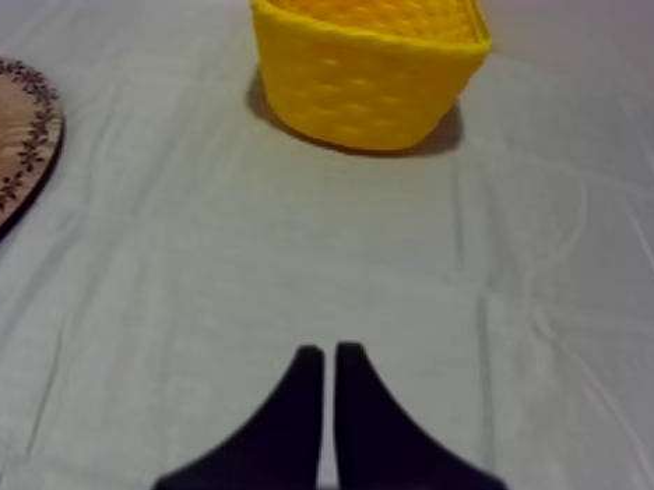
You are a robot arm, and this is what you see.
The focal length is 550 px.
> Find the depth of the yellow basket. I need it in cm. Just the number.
35.5
